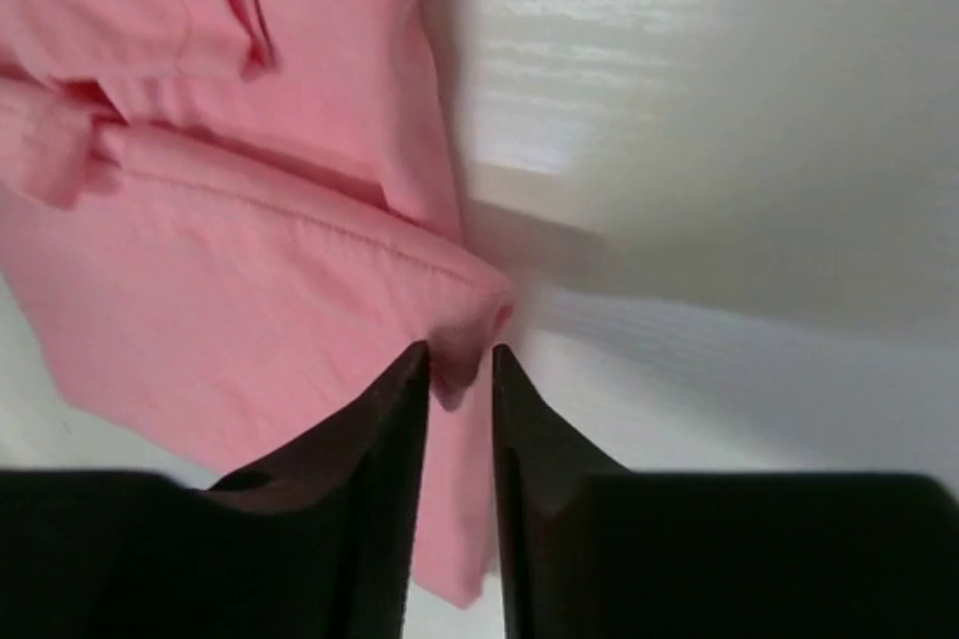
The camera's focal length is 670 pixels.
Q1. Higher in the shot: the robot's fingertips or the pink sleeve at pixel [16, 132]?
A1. the pink sleeve at pixel [16, 132]

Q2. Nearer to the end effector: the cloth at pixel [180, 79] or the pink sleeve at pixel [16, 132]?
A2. cloth

